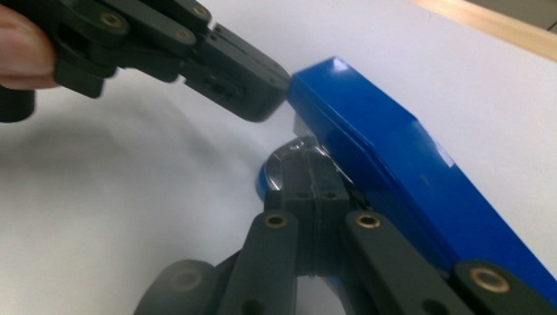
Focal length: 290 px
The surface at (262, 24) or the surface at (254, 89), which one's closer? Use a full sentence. Of the surface at (254, 89) and the surface at (262, 24), nearest the camera position is the surface at (254, 89).
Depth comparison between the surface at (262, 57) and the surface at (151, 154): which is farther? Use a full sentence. Comparing the surface at (151, 154) and the surface at (262, 57), the more distant object is the surface at (151, 154).
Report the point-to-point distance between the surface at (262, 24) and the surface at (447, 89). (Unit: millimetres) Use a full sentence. The Euclidean distance from the surface at (262, 24) to the surface at (447, 89) measures 153 mm.
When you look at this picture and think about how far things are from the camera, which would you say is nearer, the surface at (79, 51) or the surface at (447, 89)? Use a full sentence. Measured from the camera, the closer of the surface at (79, 51) and the surface at (447, 89) is the surface at (79, 51).
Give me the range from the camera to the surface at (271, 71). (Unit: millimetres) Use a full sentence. From where the picture was taken, the surface at (271, 71) is about 115 mm away.
